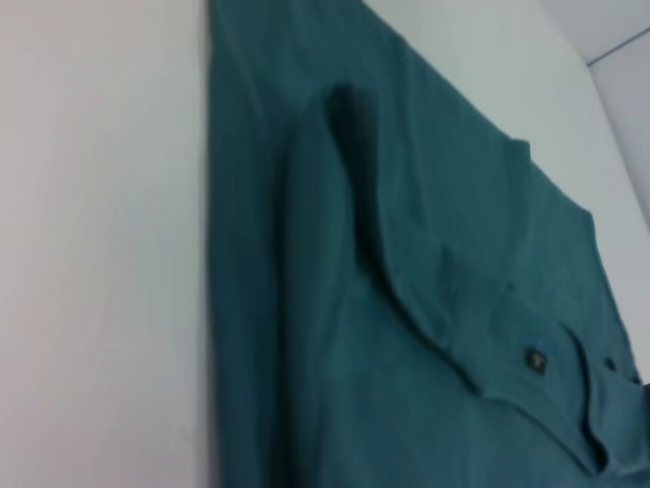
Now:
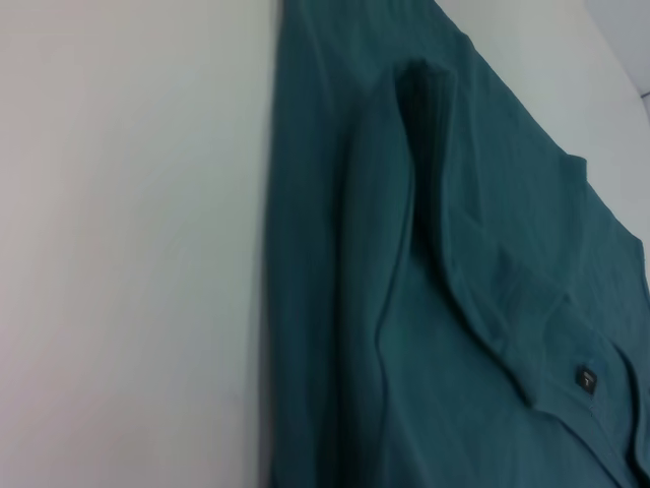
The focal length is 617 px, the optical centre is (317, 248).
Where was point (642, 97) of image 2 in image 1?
[589, 65]
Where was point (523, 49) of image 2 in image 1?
[462, 38]
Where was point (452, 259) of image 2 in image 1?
[394, 266]
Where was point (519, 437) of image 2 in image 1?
[470, 426]
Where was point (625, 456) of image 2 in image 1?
[580, 428]
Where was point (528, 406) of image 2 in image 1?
[478, 395]
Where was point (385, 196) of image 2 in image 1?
[321, 217]
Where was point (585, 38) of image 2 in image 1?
[527, 14]
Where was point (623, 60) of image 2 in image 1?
[567, 31]
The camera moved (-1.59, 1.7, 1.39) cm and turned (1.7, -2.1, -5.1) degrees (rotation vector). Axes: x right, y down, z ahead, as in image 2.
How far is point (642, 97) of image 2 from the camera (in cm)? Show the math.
Same point in image 1: (589, 65)
Lens distortion: small
Without the rotation = (589, 65) rotated by (-1.7, 2.1, 5.1) degrees = (629, 108)
Shift in x = 629 - 642 = -13 px
Pixels from centre = 629 - 317 = 312 px
Depth = (focal length · move right - pixels from centre · move ahead) / shift = (617 · (-1.59) - 312 · 1.39) / (-13) = (-981.03 - 433.68) / (-13) = -1414.71 / (-13) = 108.8 cm
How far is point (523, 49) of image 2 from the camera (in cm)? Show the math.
Same point in image 1: (462, 38)
Lens distortion: small
Without the rotation = (462, 38) rotated by (-1.7, 2.1, 5.1) degrees = (502, 71)
Shift in y = 71 - 49 = 22 px
Pixels from centre = 71 - 248 = -177 px
Depth = (focal length · move down - pixels from centre · move ahead) / shift = (617 · 1.7 - (-177) · 1.39) / 22 = (1048.9 - (-246.03)) / 22 = 1294.93 / 22 = 58.9 cm
